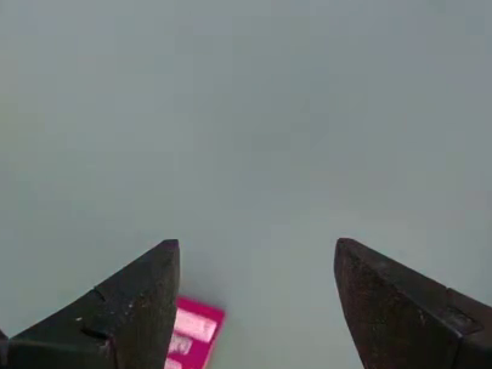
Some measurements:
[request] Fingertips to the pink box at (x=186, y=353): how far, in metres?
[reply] About 0.143 metres.
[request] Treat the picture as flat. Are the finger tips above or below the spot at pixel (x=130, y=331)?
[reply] Above.
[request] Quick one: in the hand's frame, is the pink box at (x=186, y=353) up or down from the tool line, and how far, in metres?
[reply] 0.109 metres down.
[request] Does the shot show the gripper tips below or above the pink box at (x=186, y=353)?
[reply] Above.
